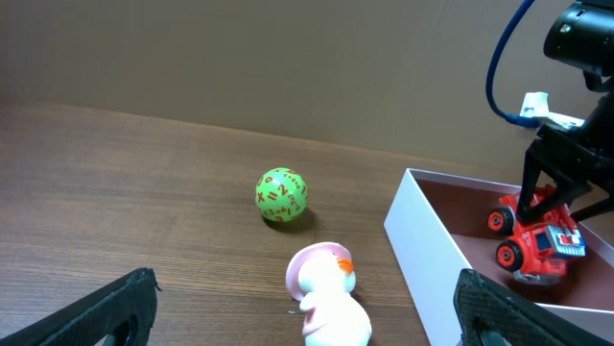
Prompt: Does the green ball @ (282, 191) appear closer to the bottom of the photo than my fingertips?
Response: No.

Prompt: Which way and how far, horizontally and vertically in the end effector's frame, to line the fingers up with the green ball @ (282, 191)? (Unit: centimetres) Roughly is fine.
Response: Left 3cm, down 10cm.

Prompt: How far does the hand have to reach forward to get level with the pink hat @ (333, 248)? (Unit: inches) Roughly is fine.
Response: 6in.

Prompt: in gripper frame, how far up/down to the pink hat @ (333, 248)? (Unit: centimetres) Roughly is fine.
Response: Down 12cm.

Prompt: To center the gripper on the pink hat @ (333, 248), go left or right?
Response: Right.

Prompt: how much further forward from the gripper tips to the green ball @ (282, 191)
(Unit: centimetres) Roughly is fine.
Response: 24cm.

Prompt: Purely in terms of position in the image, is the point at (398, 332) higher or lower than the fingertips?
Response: Lower.

